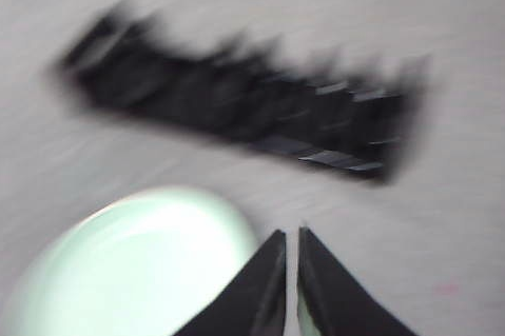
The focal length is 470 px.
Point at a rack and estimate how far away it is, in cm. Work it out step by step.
Position in the image: (251, 105)
Endpoints: (71, 47), (413, 127)
Span in the image = √((413 − 71)² + (127 − 47)²) = 351 px
Physical span ≈ 41.4 cm
Depth = focal length × physical span ÷ span in the image = 470 × 41.4 ÷ 351 = 55.4 cm
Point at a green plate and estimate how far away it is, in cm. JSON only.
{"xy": [129, 284], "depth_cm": 43.5}
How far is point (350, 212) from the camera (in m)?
0.467
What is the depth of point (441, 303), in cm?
40.4
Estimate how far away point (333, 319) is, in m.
0.079
